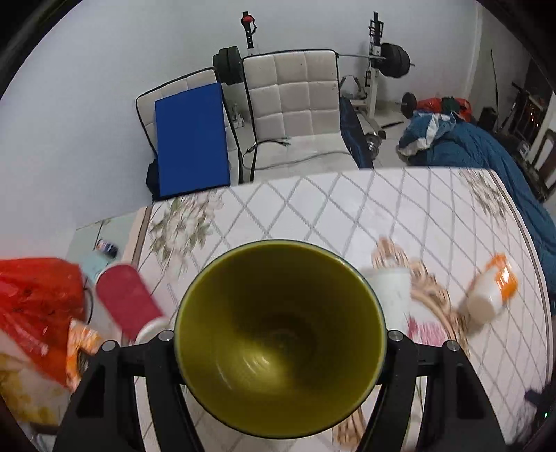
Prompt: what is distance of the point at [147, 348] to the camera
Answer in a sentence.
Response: The distance from the camera to the point at [147, 348] is 64 mm.

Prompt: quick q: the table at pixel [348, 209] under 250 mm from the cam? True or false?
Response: False.

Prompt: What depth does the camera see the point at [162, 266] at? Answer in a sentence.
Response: In camera coordinates, the point at [162, 266] has a depth of 308 mm.

